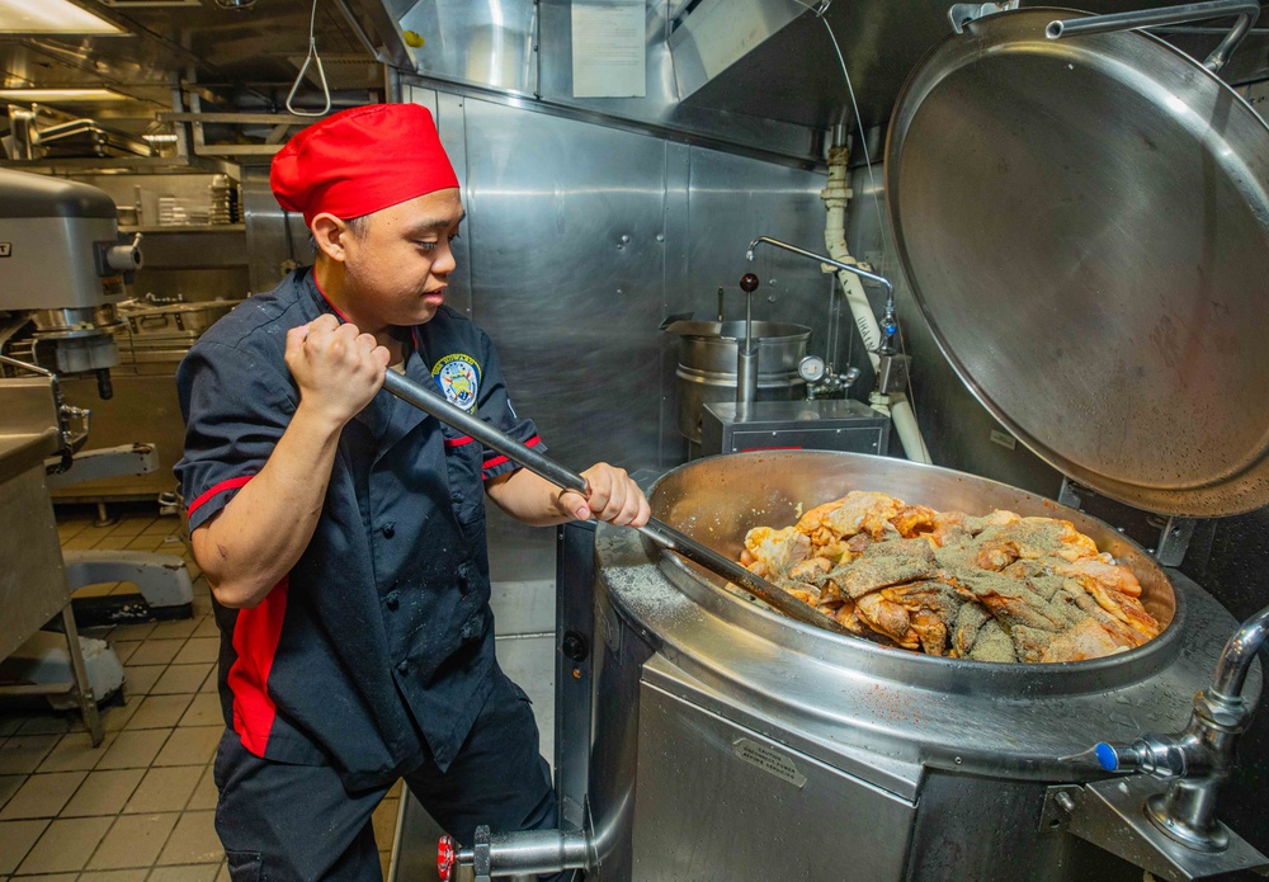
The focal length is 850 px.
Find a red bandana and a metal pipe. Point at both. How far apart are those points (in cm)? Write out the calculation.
Red bandana: pixel (362, 163), depth ≈ 107.6 cm
Metal pipe: pixel (581, 485), depth ≈ 112.7 cm
Offset in the image plane ≈ 49.4 cm
Depth offset = 112.7 − 107.6 = 5.1 cm
Straight-line distance = √(offset in the image plane² + depth offset²) = √(49.4² + 5.1²) = 49.7 cm
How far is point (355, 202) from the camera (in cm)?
108.6
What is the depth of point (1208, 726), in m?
0.737
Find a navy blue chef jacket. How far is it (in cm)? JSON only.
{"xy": [366, 551], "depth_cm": 114.5}
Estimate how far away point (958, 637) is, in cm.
101.5
